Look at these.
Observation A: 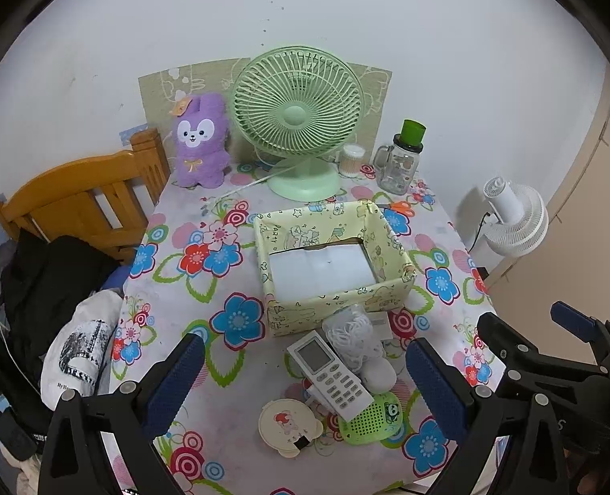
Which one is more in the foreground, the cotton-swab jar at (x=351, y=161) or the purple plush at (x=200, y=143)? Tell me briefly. That's the purple plush.
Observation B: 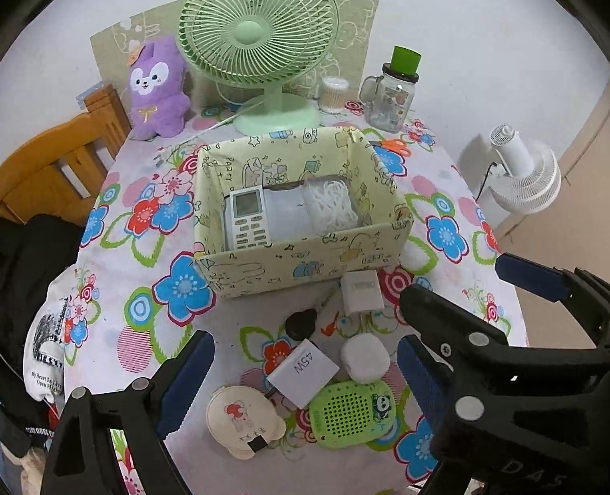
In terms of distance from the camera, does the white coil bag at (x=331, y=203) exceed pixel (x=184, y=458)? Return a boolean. True
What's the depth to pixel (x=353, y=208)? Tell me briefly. That's 31.5 cm.
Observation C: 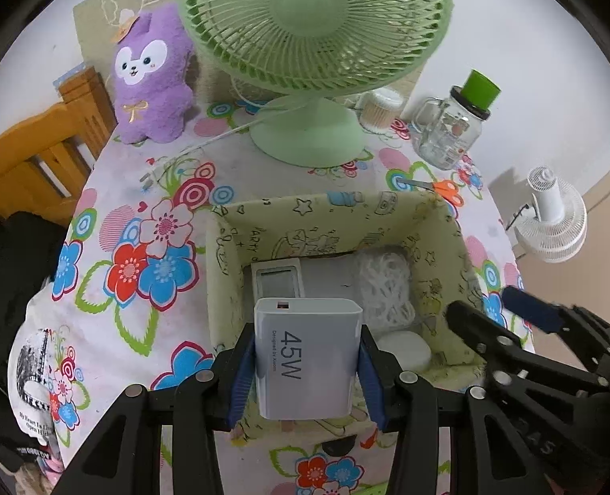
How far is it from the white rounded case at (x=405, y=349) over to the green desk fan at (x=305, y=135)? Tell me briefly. Estimated: 29.0 cm.
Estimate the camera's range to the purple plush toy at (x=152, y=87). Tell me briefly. About 22.9 cm from the camera.
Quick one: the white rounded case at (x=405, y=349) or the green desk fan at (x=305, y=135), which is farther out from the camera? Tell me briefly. Probably the green desk fan.
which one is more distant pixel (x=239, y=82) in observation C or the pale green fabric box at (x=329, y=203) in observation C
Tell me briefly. Pixel (x=239, y=82) in observation C, it's more distant.
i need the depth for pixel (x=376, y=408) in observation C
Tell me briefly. It's 6.8 cm away.
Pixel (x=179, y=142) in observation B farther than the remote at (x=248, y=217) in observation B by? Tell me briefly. Around 11.9 cm, I think.
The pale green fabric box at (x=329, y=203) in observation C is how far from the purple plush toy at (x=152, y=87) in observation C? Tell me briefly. About 29.5 cm apart.
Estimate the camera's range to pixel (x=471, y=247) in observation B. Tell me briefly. Its depth is about 32.9 cm.
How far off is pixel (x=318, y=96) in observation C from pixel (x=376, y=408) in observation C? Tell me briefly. Roughly 26.6 cm in a straight line.
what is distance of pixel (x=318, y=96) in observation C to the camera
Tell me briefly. That's 22.4 cm.
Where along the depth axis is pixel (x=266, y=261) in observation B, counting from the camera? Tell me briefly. Close to 20.0 cm.
